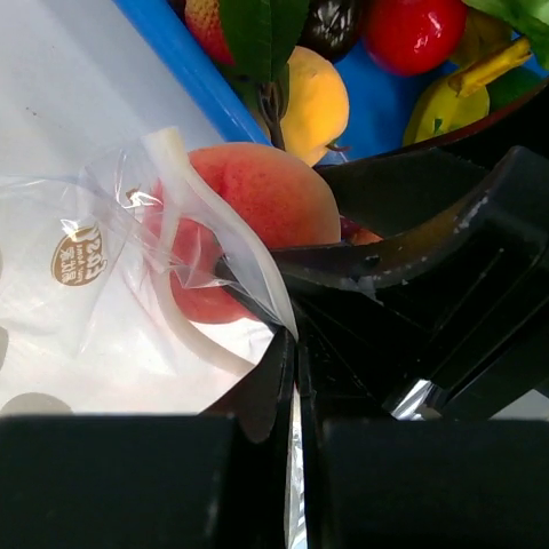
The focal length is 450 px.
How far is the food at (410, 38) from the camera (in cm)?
31.7
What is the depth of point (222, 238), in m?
0.148
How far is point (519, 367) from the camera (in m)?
0.099
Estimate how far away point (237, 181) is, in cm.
16.2
